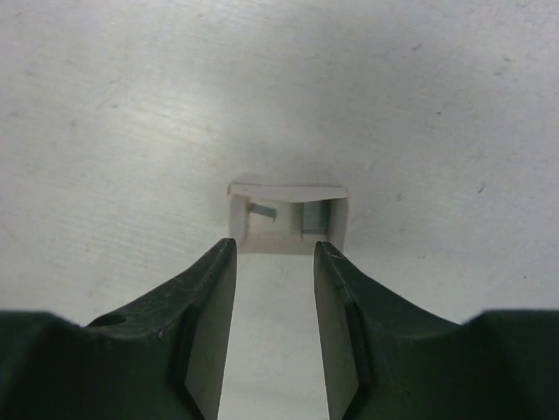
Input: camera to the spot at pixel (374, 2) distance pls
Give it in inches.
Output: 5.8
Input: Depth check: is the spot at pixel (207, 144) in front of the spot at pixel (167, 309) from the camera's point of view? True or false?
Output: False
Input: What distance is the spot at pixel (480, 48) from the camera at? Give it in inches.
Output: 6.1
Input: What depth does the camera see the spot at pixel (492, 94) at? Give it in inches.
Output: 6.4
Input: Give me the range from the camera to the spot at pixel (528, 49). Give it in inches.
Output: 6.1
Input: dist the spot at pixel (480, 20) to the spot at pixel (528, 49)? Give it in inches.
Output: 0.9
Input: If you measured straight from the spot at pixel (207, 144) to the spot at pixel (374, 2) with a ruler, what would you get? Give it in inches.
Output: 3.5
